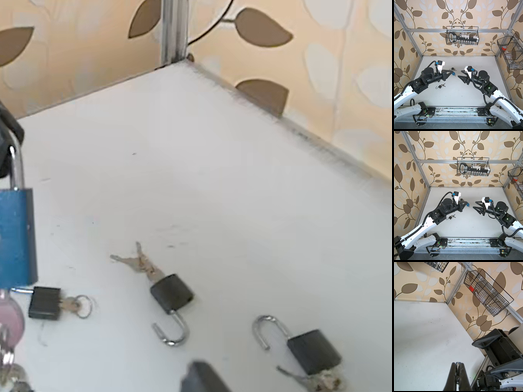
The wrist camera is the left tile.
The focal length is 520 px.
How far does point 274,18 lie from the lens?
2.568 feet

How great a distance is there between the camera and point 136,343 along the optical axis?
50.7cm

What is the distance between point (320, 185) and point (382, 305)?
0.543ft

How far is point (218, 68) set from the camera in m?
0.909

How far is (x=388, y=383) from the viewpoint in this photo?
52.1 centimetres

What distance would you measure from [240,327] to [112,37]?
0.534 meters

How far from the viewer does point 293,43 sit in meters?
0.774

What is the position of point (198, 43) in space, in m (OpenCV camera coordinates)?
(0.003, -0.254, 0.924)

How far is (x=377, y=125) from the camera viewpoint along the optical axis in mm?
732

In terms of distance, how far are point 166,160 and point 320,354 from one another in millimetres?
291

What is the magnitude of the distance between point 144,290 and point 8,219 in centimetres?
42.3

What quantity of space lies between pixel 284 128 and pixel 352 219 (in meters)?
0.172

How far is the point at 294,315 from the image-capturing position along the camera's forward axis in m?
0.557

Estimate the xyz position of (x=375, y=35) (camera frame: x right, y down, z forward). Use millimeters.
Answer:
(204, -186, 684)

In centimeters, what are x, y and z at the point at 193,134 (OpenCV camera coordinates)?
(-0.9, -8.4, 76.2)

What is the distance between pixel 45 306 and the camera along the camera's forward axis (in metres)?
0.503

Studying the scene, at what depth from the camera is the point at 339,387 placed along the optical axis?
508mm
